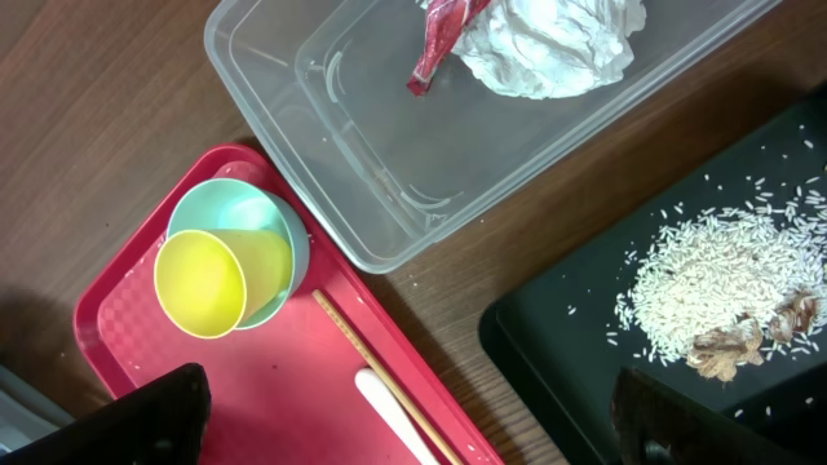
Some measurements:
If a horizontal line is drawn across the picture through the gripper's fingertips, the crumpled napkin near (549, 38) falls above it.
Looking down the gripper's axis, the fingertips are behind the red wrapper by 244 millimetres.
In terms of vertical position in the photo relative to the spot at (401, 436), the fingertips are further up.
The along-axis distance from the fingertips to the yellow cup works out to 194 millimetres.
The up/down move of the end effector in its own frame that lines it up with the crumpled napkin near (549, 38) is 73 millimetres up.
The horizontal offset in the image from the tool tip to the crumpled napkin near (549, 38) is 87 millimetres right.
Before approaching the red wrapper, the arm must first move 19 millimetres right and 73 millimetres up.
